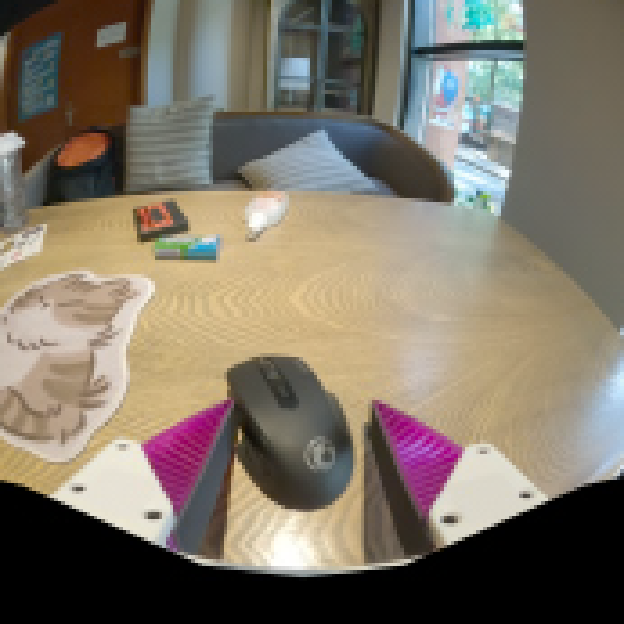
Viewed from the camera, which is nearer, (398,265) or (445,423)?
(445,423)

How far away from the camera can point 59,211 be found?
0.505 meters

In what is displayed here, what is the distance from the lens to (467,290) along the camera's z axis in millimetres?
371

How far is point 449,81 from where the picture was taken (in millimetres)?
1358

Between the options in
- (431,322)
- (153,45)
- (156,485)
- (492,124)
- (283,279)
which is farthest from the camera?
(153,45)

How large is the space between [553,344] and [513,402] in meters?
0.133

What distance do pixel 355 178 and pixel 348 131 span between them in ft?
1.121

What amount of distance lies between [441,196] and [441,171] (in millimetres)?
103

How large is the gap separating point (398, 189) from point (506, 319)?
1.093 m

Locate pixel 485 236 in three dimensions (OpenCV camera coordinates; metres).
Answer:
(0.335, -0.140, 0.531)

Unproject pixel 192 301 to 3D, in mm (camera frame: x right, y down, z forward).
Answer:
(-123, -10, 310)

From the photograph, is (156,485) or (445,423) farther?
(445,423)

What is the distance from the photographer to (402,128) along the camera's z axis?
1.824 metres

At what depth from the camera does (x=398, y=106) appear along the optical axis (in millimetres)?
1727

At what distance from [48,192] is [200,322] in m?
1.353

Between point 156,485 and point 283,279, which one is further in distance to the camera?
point 283,279

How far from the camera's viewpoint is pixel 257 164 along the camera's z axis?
48.60 inches

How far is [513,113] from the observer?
0.974 m

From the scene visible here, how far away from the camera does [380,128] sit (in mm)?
1332

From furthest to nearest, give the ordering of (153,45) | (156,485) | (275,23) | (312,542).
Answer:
(153,45) > (275,23) > (312,542) > (156,485)

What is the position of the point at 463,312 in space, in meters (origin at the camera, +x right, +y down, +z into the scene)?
(0.173, 0.002, 0.333)

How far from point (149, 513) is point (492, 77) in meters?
1.790

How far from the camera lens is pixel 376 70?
1.830m
